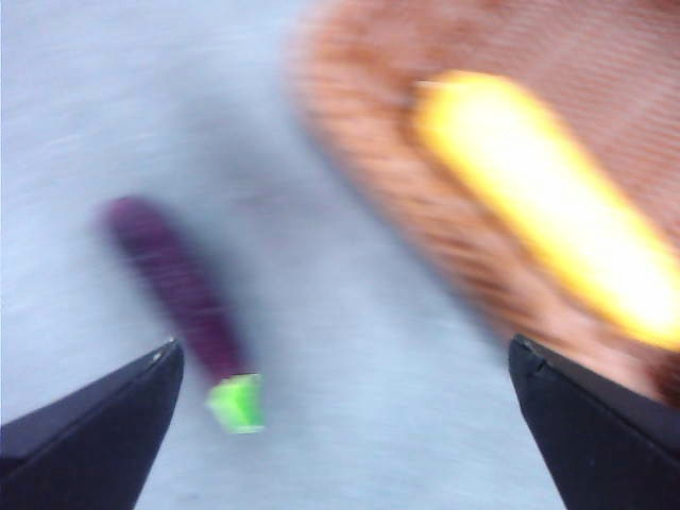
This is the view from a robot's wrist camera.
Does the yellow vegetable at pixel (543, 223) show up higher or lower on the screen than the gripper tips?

In the image, the yellow vegetable at pixel (543, 223) appears higher than the gripper tips.

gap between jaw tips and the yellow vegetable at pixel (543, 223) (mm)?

Distance is 203 millimetres.

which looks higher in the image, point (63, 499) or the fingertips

In the image, the fingertips appear higher than point (63, 499).

